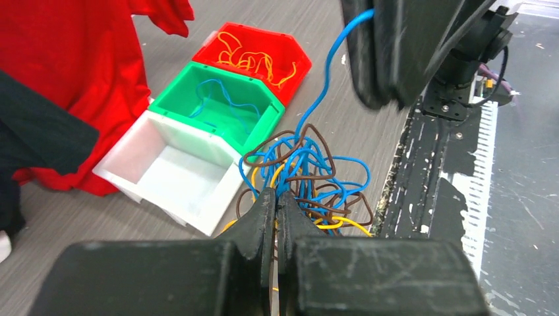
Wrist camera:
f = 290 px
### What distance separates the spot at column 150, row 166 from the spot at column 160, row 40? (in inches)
My estimate is 14 inches.

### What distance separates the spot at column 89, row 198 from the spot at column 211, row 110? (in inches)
My estimate is 10 inches.

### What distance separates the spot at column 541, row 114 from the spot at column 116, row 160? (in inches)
My estimate is 27 inches.

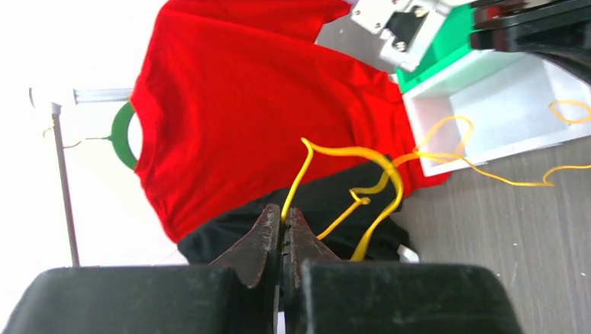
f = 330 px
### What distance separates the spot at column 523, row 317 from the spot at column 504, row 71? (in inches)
My estimate is 13 inches.

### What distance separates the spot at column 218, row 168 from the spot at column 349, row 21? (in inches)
My estimate is 16 inches.

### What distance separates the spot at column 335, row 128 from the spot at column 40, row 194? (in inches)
My estimate is 19 inches.

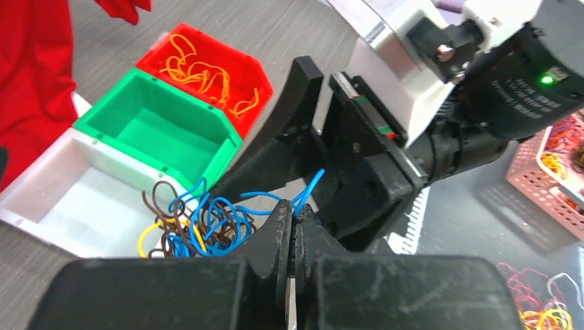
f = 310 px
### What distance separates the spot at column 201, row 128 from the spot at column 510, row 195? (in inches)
My estimate is 24 inches.

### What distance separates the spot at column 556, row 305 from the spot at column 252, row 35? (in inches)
My estimate is 30 inches.

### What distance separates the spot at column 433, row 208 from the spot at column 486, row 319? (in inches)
My estimate is 23 inches.

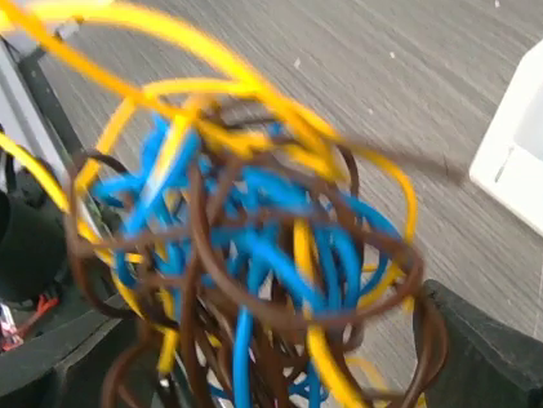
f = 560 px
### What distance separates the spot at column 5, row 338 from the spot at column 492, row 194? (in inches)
My estimate is 13 inches.

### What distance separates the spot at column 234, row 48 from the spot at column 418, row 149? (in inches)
My estimate is 7 inches.

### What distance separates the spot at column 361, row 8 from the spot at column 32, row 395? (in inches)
My estimate is 15 inches.

